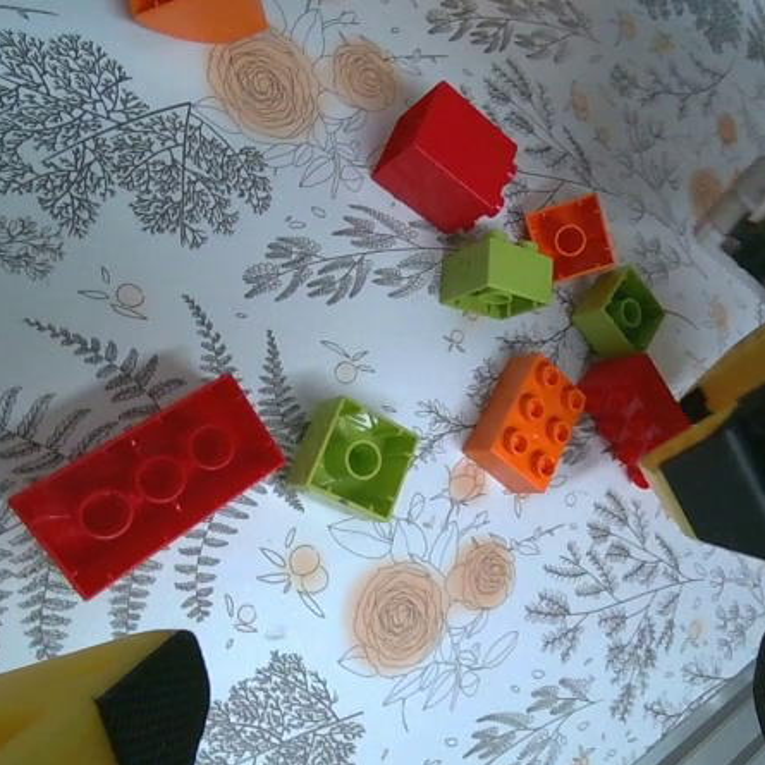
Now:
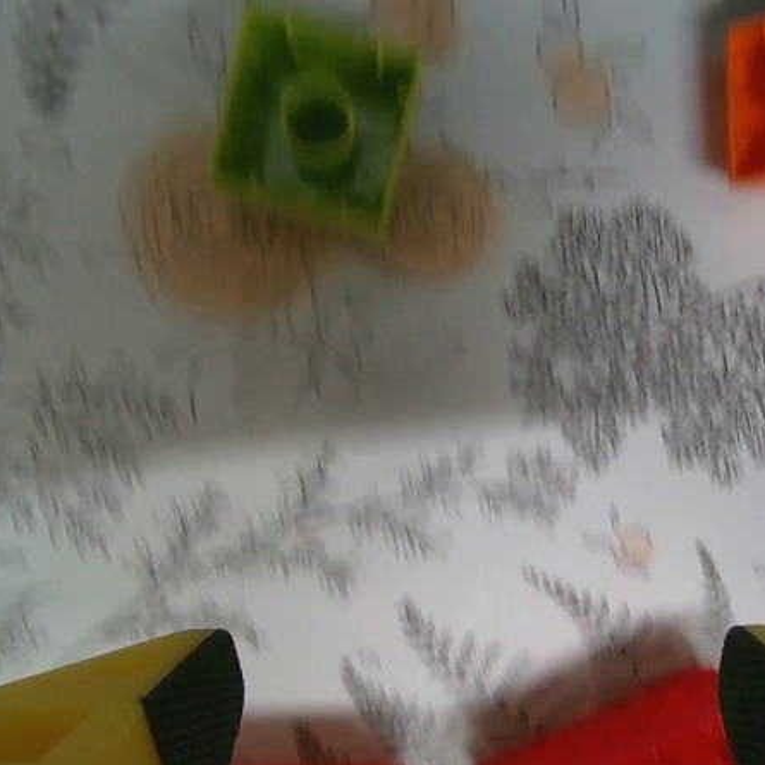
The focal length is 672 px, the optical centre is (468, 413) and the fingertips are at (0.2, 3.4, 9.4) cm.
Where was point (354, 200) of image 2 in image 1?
out of view
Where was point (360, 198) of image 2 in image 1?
out of view
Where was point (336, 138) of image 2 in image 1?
out of view
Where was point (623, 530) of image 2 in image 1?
[114, 284]
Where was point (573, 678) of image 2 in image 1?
[95, 407]
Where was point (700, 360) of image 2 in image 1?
[152, 154]
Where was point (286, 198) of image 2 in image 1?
out of view
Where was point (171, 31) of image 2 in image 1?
out of view
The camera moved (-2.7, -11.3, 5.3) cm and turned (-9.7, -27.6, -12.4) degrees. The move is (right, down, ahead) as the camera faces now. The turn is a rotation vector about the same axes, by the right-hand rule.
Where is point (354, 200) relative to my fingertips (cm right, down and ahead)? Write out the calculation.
In image 1: out of view, so can't triangulate
Depth by eye ≈ 12.0 cm
Right of the camera = (x − centre x) × depth / focal length = (354 − 468) × 12.0 / 672 = -2.0 cm
Down from the camera = (y − centre y) × depth / focal length = (200 − 413) × 12.0 / 672 = -3.8 cm
From the fingertips = (right, down, depth) − fingertips = (-2.0, -3.8, 12.0) − (0.2, 3.4, 9.4) = (-2.2, -7.2, 2.6) cm
If I closed now, would that point be between the fingertips? no
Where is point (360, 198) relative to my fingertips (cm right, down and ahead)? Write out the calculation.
In image 1: out of view, so can't triangulate
Depth by eye ≈ 12.0 cm
Right of the camera = (x − centre x) × depth / focal length = (360 − 468) × 12.0 / 672 = -1.9 cm
Down from the camera = (y − centre y) × depth / focal length = (198 − 413) × 12.0 / 672 = -3.8 cm
From the fingertips = (right, down, depth) − fingertips = (-1.9, -3.8, 12.0) − (0.2, 3.4, 9.4) = (-2.1, -7.2, 2.6) cm
If I closed now, would that point be between the fingertips? no
